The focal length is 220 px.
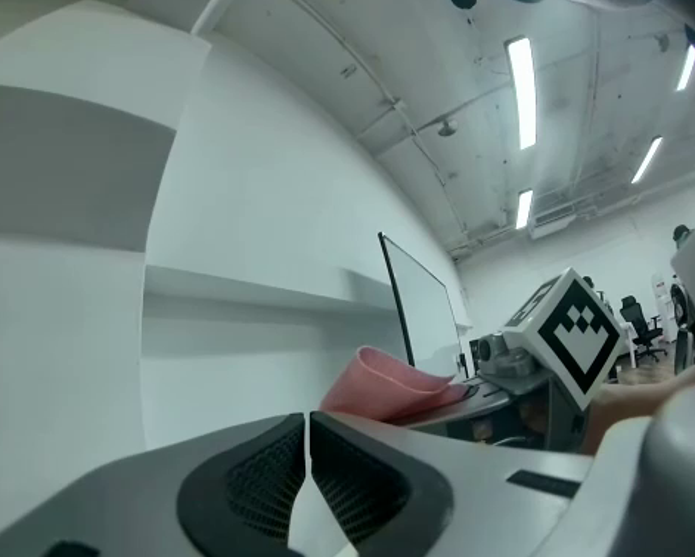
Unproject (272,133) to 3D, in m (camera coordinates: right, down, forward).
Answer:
(-0.273, -0.590, 0.794)

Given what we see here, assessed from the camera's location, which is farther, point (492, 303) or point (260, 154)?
point (492, 303)

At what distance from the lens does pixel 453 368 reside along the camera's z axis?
3.966 feet

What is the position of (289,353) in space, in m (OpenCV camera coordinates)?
(-0.181, 0.243, 0.674)

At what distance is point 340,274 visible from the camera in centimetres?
79.1

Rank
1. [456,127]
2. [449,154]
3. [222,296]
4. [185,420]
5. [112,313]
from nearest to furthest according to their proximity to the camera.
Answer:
1. [112,313]
2. [185,420]
3. [222,296]
4. [456,127]
5. [449,154]

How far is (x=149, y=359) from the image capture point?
336mm

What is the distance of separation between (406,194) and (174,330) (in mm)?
3007

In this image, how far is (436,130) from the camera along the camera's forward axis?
1861mm

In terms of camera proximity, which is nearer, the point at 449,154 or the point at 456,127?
the point at 456,127

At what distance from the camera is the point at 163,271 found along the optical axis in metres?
0.319

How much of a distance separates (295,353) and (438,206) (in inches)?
130.03

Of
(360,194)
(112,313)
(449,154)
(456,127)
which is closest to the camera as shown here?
(112,313)

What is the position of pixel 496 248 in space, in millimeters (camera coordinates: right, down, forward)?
(3451, -732, 4942)

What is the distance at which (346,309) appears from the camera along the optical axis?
0.891 metres

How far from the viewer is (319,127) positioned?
4.197 ft

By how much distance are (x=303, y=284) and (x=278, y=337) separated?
0.200 meters

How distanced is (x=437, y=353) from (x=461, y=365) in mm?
628

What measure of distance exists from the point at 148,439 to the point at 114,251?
380 mm

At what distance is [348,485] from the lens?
0.069m

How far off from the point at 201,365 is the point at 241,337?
0.140 m

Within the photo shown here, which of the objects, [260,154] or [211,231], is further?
[260,154]

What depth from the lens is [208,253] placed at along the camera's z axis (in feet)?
1.296
